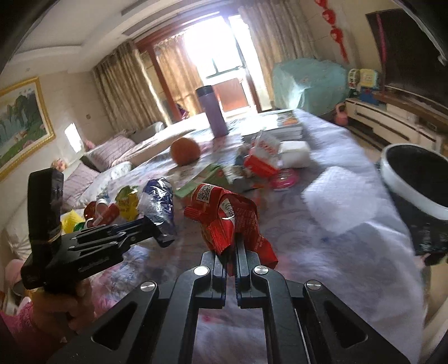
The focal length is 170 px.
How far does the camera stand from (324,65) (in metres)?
1.374

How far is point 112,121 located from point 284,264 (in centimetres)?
341.7

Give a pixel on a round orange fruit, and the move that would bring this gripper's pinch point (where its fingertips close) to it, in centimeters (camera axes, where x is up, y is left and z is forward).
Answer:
[185,151], offset (15.2, 12.1, 34.7)

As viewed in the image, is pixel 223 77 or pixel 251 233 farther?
pixel 223 77

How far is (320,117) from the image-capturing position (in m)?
1.529

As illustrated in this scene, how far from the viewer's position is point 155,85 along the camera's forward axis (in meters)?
2.334

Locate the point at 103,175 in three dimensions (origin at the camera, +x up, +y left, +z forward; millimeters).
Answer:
(186, 1392, 1568)

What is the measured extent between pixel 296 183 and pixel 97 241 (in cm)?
26.3

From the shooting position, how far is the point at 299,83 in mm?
1502

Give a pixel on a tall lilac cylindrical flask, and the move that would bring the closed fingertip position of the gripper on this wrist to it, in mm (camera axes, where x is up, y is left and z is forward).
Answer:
(214, 112), offset (314, 46, 427)

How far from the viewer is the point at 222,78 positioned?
10.907ft

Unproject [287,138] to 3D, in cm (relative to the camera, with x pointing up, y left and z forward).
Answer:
(13.0, -14.6, 39.0)

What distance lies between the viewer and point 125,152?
6.999 feet

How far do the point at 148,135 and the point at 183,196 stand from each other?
2585 mm

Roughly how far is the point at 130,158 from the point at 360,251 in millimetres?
2106

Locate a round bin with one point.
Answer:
(414, 193)

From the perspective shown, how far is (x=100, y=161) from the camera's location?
184.3 centimetres

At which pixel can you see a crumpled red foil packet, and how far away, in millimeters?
[226,221], 113 millimeters

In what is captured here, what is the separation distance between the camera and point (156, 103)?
2.329m

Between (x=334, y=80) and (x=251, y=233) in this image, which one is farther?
(x=334, y=80)

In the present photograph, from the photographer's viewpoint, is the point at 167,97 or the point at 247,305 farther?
the point at 167,97
